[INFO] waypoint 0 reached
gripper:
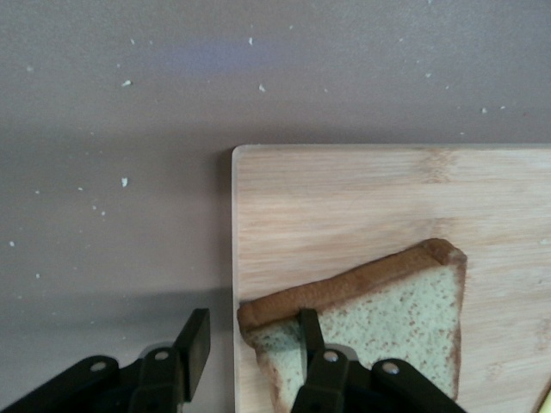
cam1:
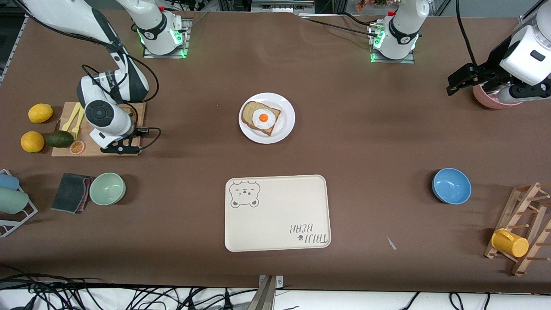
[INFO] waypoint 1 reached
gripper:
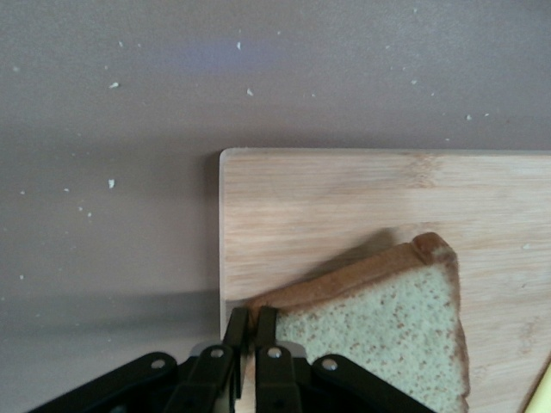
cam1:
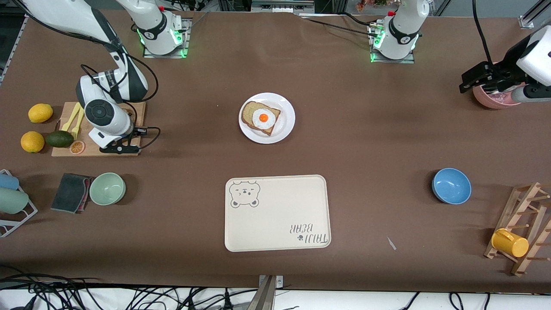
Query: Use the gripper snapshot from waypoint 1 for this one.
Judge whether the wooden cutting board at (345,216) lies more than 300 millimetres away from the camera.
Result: no
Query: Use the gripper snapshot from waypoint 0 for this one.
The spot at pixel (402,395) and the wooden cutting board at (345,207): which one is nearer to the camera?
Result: the spot at pixel (402,395)
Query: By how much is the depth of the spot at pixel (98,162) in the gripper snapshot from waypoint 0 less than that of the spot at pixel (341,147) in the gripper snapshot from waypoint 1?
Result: 25 millimetres
